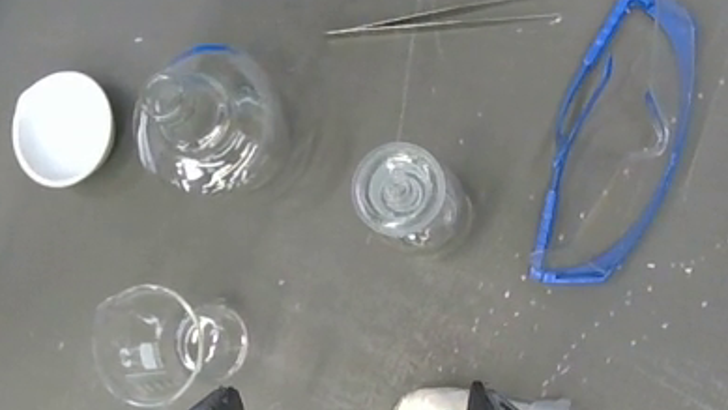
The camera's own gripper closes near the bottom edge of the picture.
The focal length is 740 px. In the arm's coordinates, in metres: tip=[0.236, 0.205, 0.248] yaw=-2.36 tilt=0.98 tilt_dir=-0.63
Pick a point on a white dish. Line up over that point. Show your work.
White dish: at (62, 130)
Spot straight below the gripper: (466, 383)
Offset right in the image ≈ -0.226 m
Offset up in the image ≈ 0.143 m
Image right, in the arm's axes = (cos(yaw), sin(yaw)) = (cos(-2.36), sin(-2.36)) = (-0.710, -0.704)
Image up, in the arm's axes = (-sin(yaw), cos(yaw)) = (0.704, -0.710)
Move = offset right * image right + offset up * image up = -0.226 * (-0.710, -0.704) + 0.143 * (0.704, -0.710) = (0.261, 0.058) m
Goal = tip + move = (0.236, 0.205) + (0.261, 0.058) = (0.497, 0.263) m
Length of the move = sqrt(0.261^2 + 0.058^2) = 0.267 m
Already lined up (within 0.02 m)? 0.267 >= 0.02, so no
